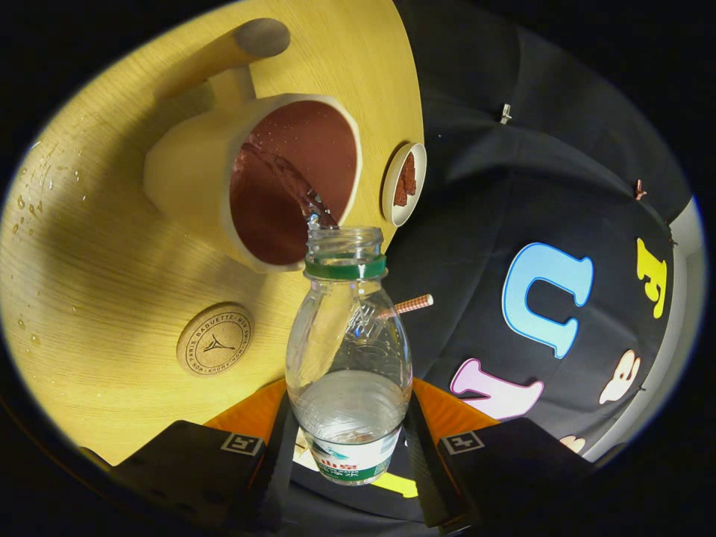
Between the surface at <470, 315> and the surface at <373, 151>, the greater distance from the camera belongs to the surface at <470, 315>.
Between the surface at <488, 284> and the surface at <164, 235>, the greater distance from the camera belongs to the surface at <488, 284>.
Between the surface at <192, 298> and the surface at <496, 296>, the greater distance from the camera belongs to the surface at <496, 296>.
The surface at <355, 374> appears at a camera distance of 9 centimetres.
